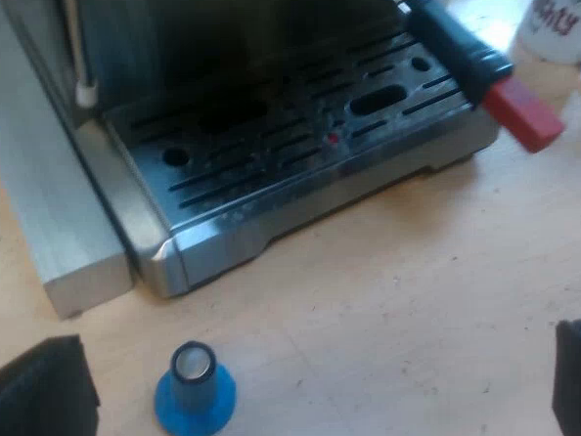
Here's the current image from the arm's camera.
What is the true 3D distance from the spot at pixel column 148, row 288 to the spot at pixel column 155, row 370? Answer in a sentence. It comes to 60 mm.
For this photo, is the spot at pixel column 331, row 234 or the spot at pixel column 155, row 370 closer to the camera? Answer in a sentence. I'd say the spot at pixel column 155, row 370.
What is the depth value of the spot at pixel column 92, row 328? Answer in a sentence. The camera is 403 mm from the spot at pixel column 92, row 328.
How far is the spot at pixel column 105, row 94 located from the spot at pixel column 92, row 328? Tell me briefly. roughly 162 mm
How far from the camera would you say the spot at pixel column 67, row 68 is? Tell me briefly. 398 mm or so.
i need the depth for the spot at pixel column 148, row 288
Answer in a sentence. It's 423 mm away.
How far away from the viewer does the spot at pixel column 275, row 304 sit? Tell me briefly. Depth: 426 mm.
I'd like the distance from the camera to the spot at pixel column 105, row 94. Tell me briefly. 422 mm, roughly.
